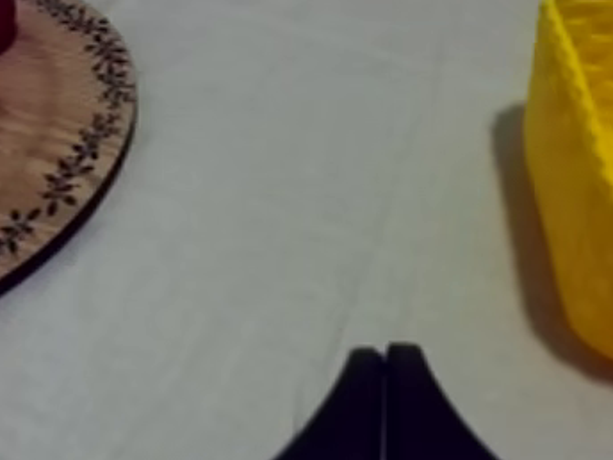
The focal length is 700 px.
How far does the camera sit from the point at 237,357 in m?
0.30

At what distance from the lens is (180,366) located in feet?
0.95

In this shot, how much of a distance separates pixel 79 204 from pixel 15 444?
0.12 metres

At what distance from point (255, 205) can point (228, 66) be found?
119mm

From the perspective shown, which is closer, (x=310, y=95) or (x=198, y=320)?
(x=198, y=320)

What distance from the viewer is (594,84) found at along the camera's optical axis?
1.338ft

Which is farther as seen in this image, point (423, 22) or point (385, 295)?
point (423, 22)

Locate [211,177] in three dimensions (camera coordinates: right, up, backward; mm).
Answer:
(-51, 28, -365)

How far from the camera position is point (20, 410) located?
0.26 metres

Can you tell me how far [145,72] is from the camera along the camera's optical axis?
0.42 m

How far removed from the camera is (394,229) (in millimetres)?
357

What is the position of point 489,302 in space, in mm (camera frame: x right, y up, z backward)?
(90, -36, -333)

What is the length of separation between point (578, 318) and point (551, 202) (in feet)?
0.20

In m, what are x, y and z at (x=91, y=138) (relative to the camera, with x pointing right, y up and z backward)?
(-0.116, 0.048, -0.359)

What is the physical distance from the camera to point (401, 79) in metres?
0.44

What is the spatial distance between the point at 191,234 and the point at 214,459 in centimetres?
11.7

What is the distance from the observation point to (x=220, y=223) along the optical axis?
34.5 centimetres

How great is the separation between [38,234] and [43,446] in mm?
103

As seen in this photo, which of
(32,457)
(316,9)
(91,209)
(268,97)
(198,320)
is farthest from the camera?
(316,9)

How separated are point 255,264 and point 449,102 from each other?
0.606 feet

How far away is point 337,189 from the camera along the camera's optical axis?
0.37 m

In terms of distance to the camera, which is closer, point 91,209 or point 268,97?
point 91,209

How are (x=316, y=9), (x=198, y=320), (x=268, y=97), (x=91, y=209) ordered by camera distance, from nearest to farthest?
(x=198, y=320)
(x=91, y=209)
(x=268, y=97)
(x=316, y=9)
